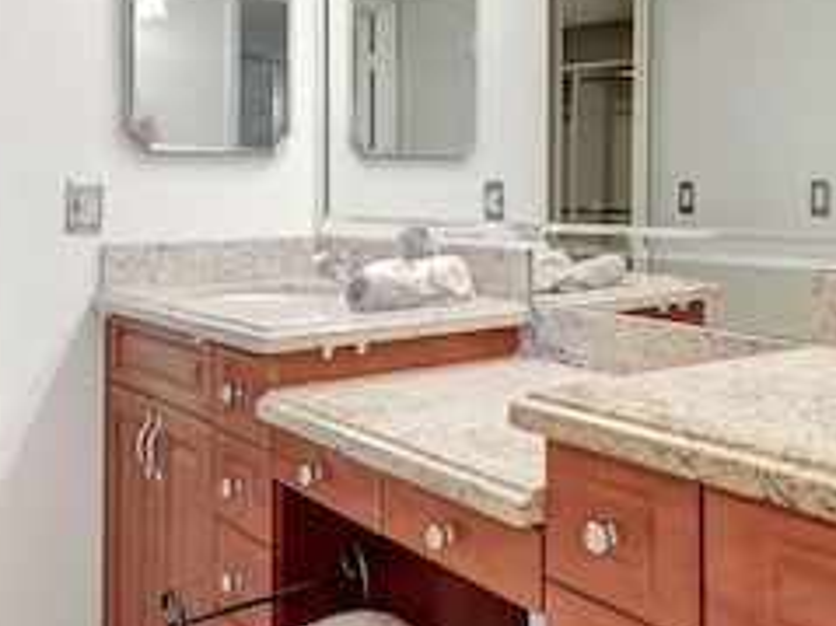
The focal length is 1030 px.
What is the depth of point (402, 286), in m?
2.143
